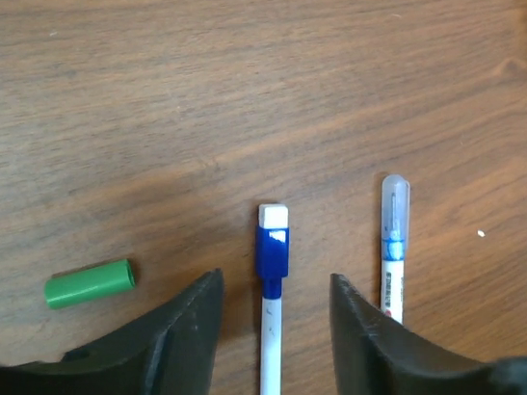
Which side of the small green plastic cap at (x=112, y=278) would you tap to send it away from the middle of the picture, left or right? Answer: right
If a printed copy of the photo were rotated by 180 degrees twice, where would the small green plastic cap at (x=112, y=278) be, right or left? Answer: left
